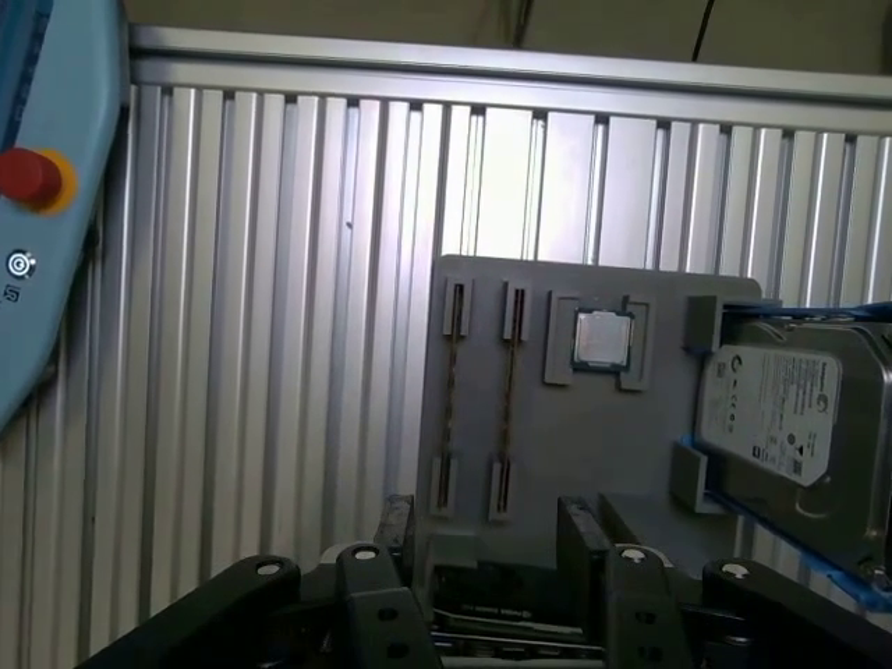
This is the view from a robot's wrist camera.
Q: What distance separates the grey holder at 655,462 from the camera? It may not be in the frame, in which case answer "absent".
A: 346 mm
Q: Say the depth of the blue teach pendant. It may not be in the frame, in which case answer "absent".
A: 308 mm
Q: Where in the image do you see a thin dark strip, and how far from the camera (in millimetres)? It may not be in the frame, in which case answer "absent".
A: 450,404, 345 mm
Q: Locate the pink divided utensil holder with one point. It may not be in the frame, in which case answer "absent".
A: absent
